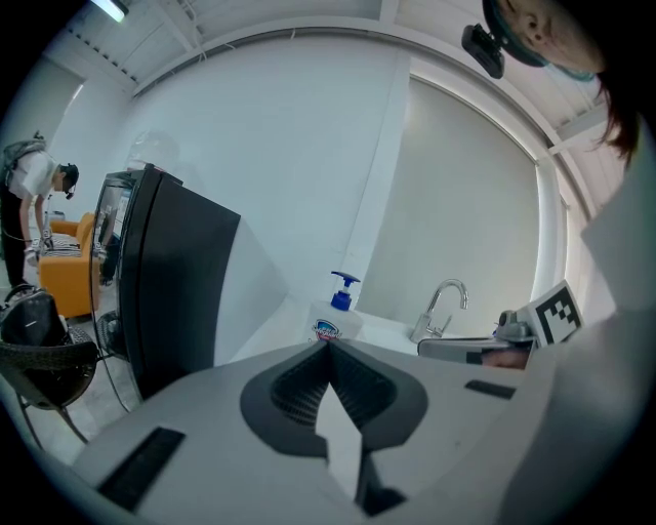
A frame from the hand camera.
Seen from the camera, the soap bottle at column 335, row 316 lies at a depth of 226 millimeters.
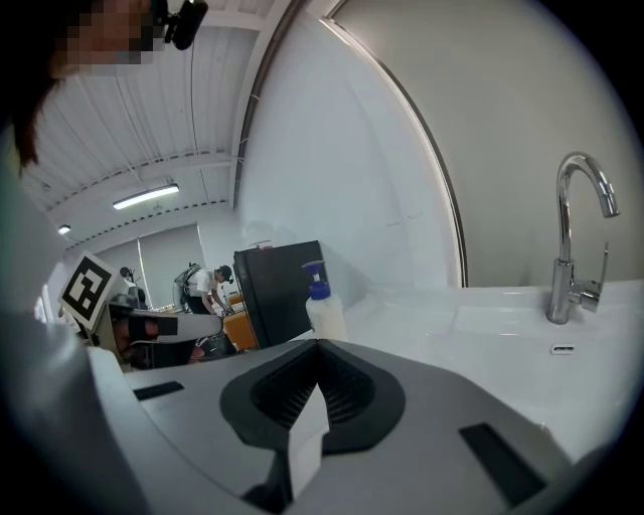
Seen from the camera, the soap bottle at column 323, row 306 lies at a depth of 206 millimeters.
